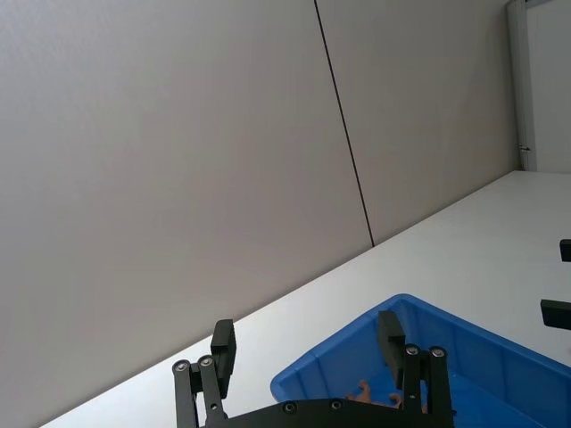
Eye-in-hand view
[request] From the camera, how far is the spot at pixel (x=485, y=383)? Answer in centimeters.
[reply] The camera is 31 centimeters from the spot at pixel (x=485, y=383).
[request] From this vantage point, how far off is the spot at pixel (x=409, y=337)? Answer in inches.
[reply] 15 inches.
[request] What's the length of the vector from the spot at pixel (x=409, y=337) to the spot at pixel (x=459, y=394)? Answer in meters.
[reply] Around 0.07 meters.
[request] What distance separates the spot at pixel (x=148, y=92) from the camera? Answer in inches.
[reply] Looks like 18 inches.
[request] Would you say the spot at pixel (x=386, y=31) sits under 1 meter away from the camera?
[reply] yes
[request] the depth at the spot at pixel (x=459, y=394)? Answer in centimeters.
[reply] Approximately 33 centimeters.
